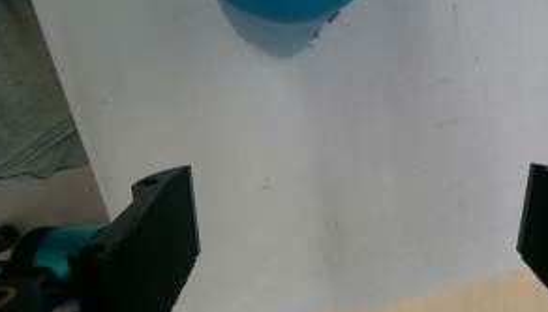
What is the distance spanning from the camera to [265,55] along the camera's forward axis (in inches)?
9.78

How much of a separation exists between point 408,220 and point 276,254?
3.61 inches

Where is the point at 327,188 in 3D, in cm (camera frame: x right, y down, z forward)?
(3.6, 2.2, 26.5)

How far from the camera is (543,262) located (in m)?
0.09

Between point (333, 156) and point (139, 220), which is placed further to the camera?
point (333, 156)

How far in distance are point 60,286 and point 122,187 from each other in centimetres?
20.3

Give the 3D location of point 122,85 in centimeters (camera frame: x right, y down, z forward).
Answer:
(-8.9, -4.2, 25.3)

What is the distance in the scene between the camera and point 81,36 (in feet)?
0.81

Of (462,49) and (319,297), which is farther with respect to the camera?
(319,297)

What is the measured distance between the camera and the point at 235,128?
10.15 inches

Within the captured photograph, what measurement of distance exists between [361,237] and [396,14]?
0.15 meters

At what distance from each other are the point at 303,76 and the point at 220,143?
0.217 feet

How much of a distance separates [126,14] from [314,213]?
0.541ft

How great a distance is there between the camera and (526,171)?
262mm

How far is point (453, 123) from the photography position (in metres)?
0.26

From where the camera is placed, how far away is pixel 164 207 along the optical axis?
0.09 meters

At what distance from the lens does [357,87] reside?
25.2 cm

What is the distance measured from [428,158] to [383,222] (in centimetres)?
5.2

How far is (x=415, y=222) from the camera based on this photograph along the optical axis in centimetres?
27.0

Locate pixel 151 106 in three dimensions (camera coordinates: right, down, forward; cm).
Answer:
(-7.3, -3.0, 25.5)

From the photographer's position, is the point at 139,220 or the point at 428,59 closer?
the point at 139,220
